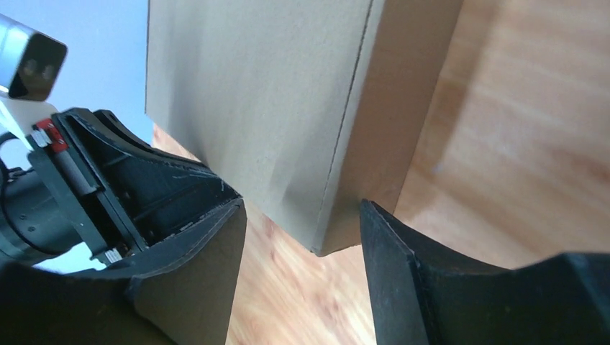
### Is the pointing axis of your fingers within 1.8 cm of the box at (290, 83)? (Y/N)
N

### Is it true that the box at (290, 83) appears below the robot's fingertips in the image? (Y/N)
N

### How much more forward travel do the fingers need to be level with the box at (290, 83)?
About 4.2 cm

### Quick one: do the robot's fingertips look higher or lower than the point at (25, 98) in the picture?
Lower

